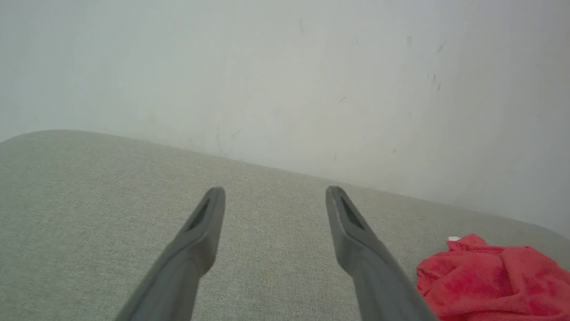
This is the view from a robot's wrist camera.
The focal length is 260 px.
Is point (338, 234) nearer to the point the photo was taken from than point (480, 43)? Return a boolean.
true
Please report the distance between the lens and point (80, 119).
53.7 centimeters
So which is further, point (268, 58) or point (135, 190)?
point (268, 58)
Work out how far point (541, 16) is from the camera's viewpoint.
45.6 centimeters
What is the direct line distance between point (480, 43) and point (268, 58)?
40.2 centimeters
